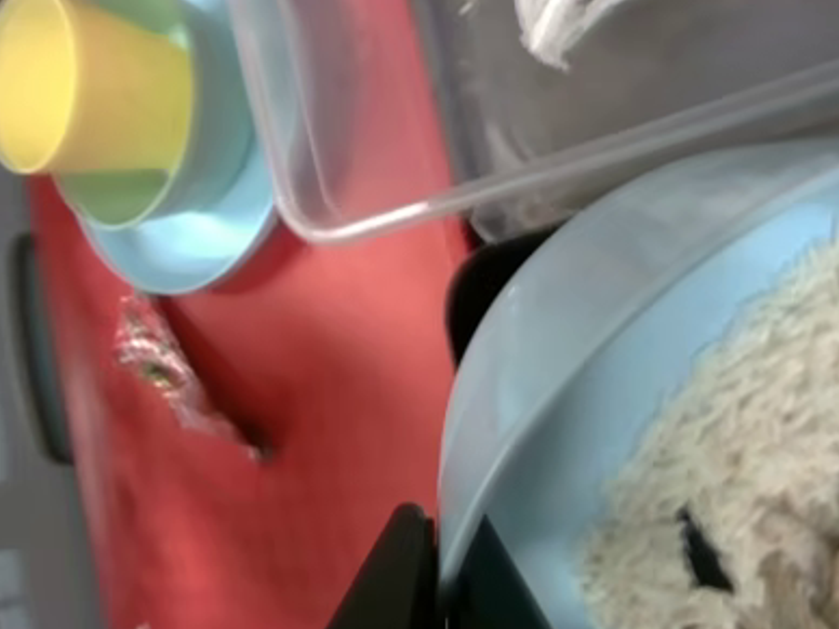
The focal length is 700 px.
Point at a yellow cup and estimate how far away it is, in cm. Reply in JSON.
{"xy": [87, 87], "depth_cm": 27.0}
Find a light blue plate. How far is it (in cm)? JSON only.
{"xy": [182, 249], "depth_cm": 36.9}
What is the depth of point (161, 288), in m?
0.356
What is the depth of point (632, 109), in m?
0.234
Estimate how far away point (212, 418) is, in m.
0.364
